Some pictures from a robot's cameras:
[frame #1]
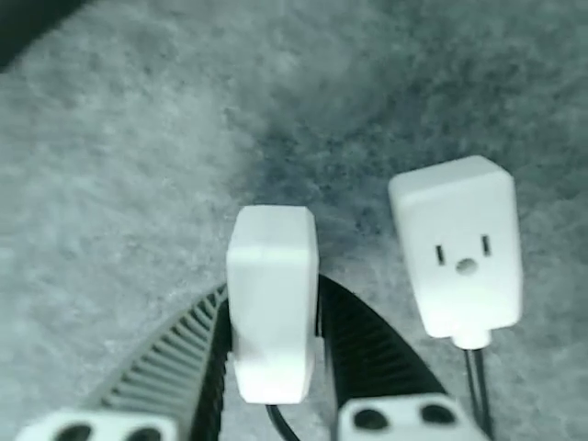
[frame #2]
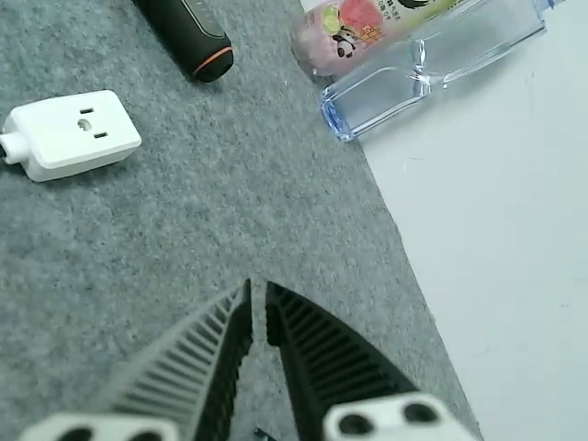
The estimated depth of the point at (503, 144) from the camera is 41.4 cm.
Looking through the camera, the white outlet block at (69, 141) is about 17.7 cm away.
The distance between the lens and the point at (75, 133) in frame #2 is 18.1 cm.
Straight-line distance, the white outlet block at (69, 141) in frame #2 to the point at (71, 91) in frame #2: 4.8 cm.
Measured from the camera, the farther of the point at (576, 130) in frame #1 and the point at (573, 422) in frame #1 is the point at (573, 422) in frame #1.
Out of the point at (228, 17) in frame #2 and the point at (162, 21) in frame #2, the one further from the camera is the point at (228, 17) in frame #2.
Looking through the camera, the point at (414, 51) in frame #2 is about 39.0 cm away.
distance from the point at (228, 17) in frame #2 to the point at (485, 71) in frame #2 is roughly 25.2 cm
